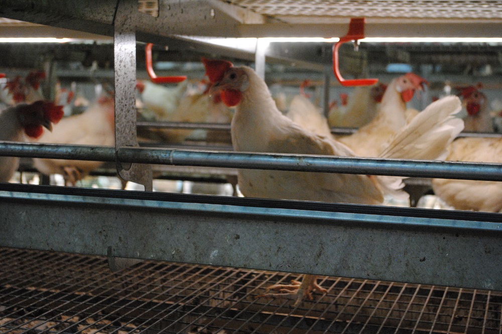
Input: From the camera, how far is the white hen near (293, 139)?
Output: Approx. 1.154 metres.
